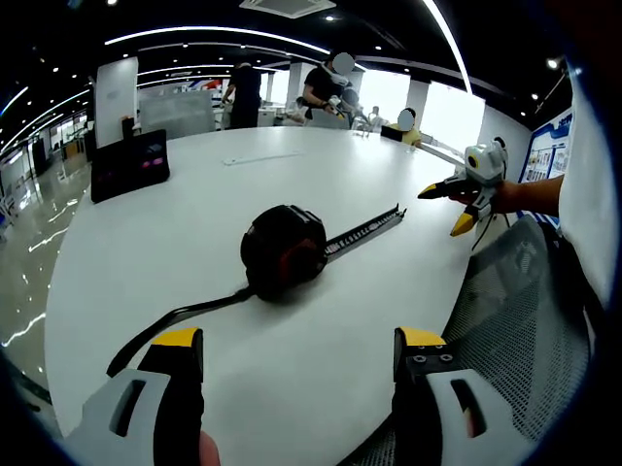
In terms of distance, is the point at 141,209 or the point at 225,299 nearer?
the point at 225,299

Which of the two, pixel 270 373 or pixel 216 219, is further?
pixel 216 219

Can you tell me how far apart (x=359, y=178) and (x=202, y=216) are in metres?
0.432

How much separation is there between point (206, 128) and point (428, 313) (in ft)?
4.417

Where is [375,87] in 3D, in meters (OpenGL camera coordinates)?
(2.009, 4.326, -4.598)

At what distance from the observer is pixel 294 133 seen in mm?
1045

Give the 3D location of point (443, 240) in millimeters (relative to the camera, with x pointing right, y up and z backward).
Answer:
(283, -8, -357)

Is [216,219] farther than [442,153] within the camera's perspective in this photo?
No

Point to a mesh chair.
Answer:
(526, 329)

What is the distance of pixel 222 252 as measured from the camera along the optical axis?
0.848ft

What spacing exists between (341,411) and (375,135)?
6.553ft

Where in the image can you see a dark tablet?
(129,164)

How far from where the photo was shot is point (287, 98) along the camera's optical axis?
5.263m

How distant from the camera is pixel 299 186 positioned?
17.78 inches

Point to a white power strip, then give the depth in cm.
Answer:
(260, 157), 60.5 cm

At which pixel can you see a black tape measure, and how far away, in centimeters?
(285, 251), 17.1 centimeters

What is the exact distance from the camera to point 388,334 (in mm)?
194

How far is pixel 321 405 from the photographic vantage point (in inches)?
5.15

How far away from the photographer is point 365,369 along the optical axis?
162mm

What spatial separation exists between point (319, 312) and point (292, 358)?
61 mm

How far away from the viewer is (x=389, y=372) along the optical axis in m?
0.157
